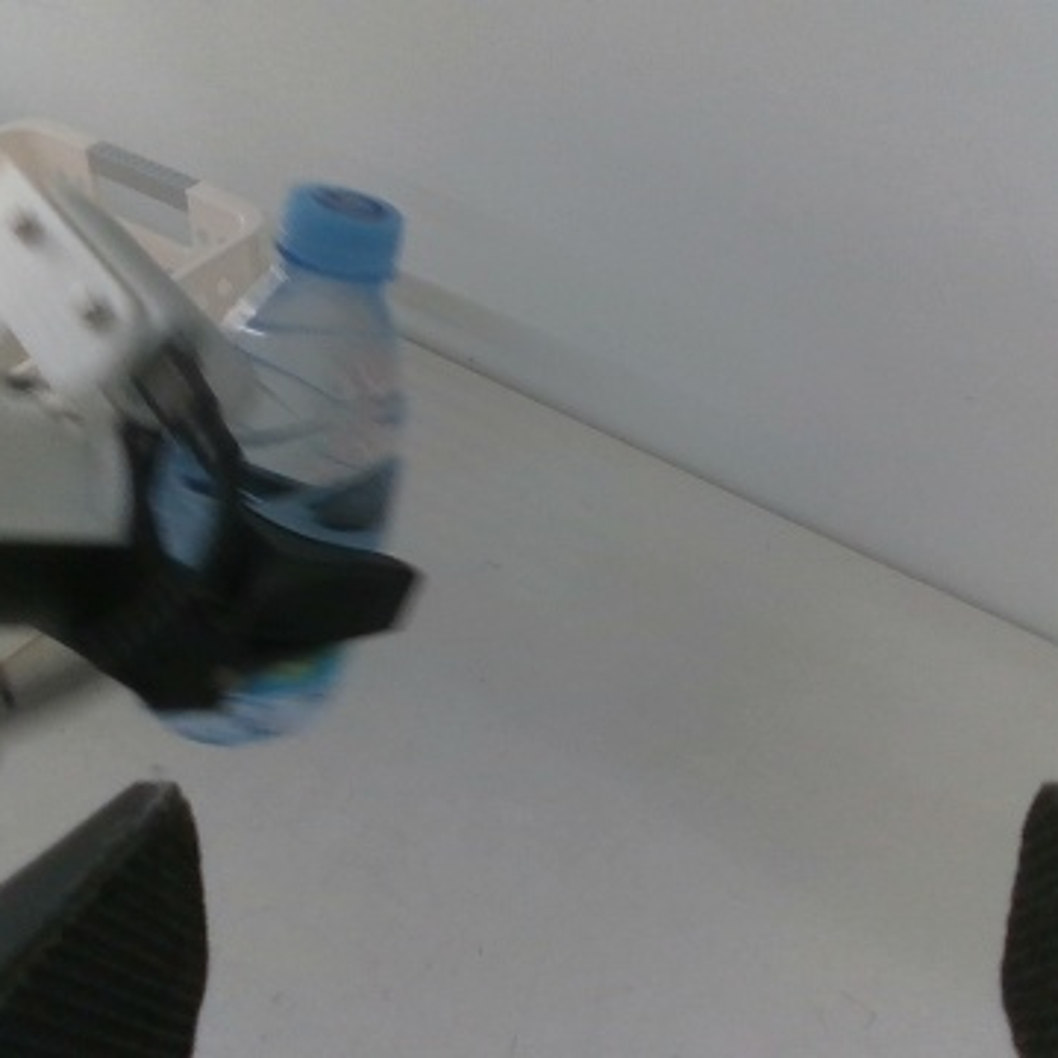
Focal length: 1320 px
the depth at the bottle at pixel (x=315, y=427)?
That's 33.6 cm.
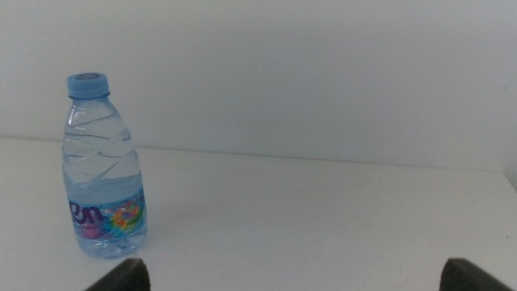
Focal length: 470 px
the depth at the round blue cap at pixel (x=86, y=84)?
That's 38.2 cm.
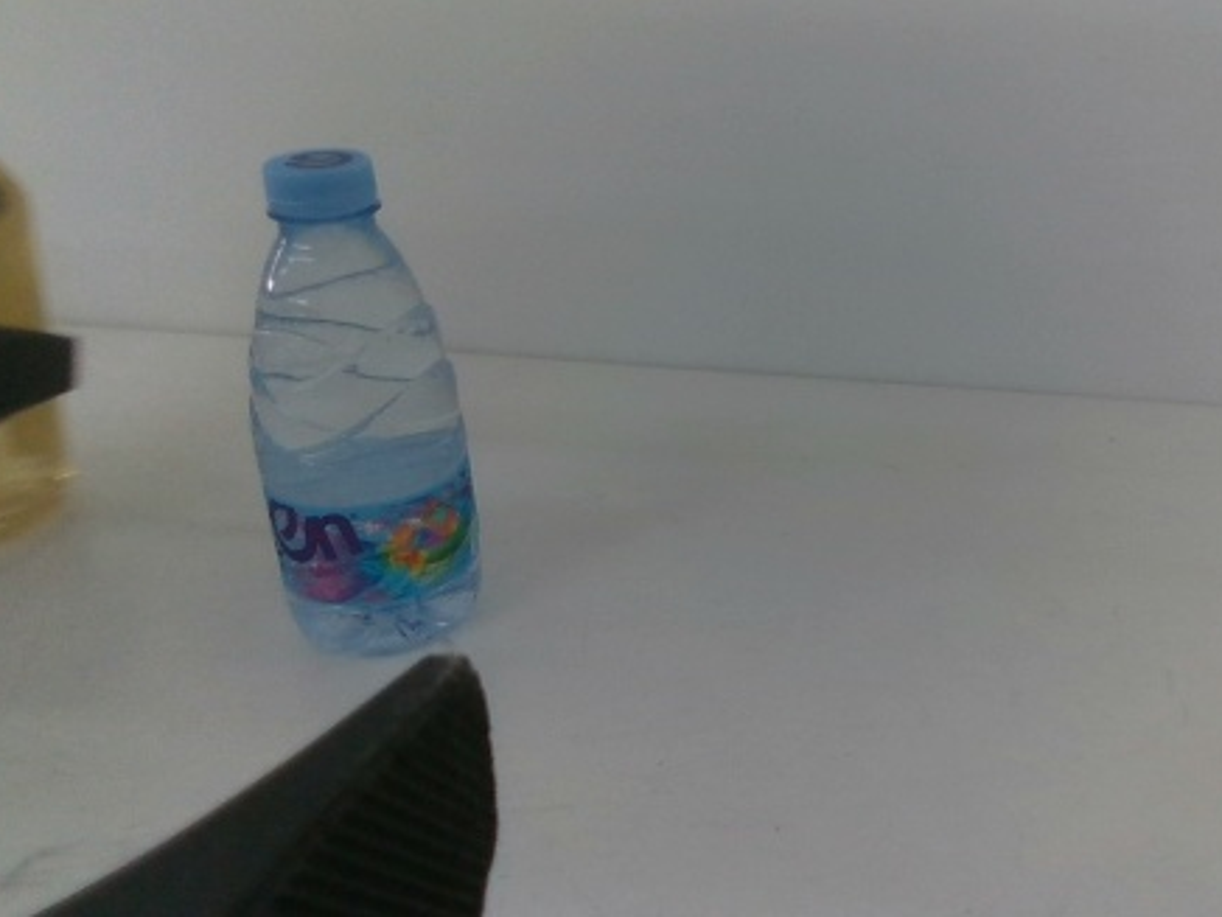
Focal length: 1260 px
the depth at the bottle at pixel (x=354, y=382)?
That's 39.6 cm.
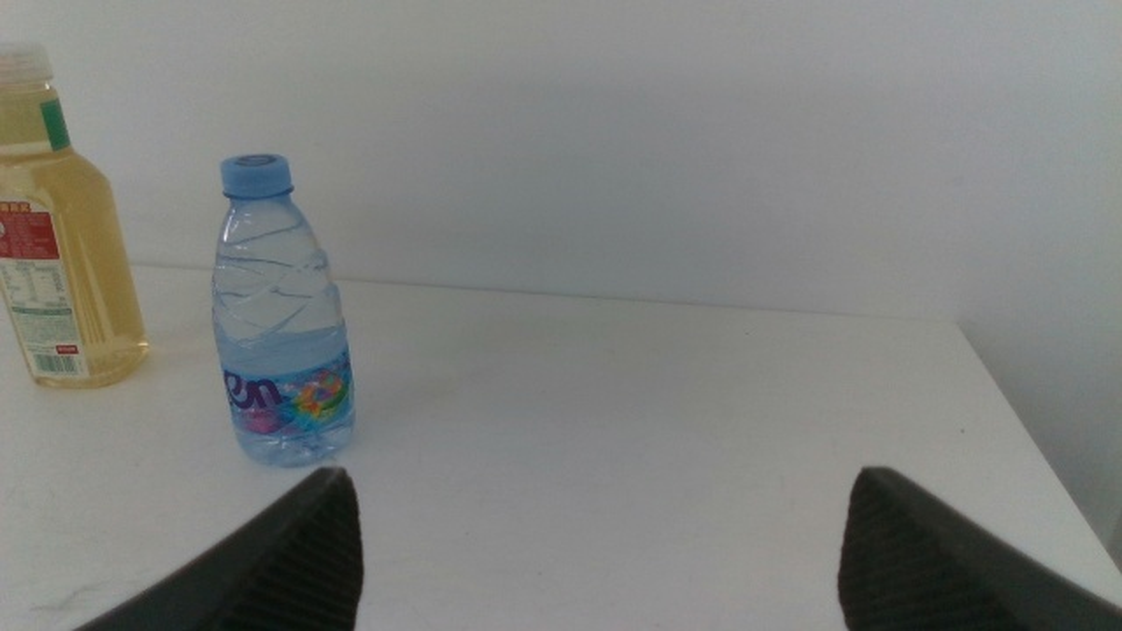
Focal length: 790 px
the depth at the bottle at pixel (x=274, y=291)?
That's 39.7 cm.
